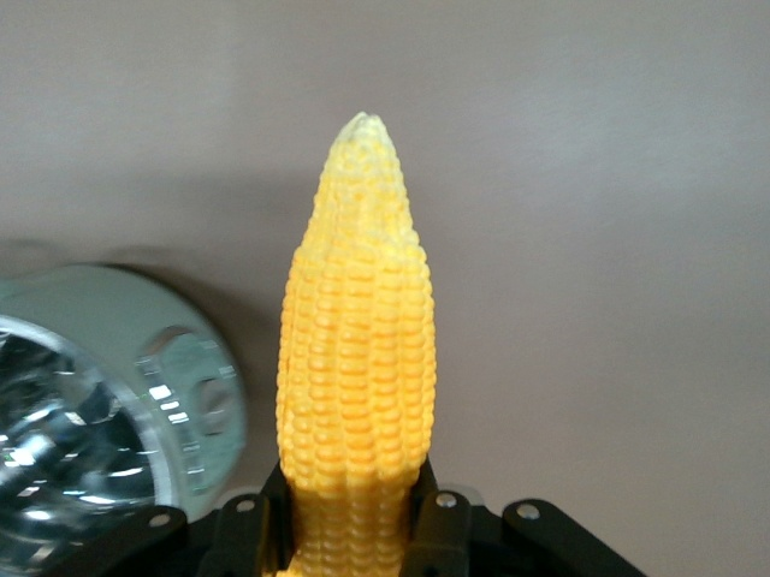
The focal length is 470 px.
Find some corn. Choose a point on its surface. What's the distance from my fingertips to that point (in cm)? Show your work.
Where the fingertips would meet: at (357, 459), depth ≈ 16.4 cm
Corn: at (356, 360), depth ≈ 11.6 cm
Forward = object depth − fingertip depth = 11.6 − 16.4 = -4.8 cm
Right of the fingertips ≈ 0.3 cm
Down from the fingertips ≈ -4.2 cm
Straight-line distance = √(forward² + right² + down²) = √((-4.8)² + 0.3² + (-4.2)²) = 6.4 cm
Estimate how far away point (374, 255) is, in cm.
11.8
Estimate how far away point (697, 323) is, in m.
0.373
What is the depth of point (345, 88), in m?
0.350
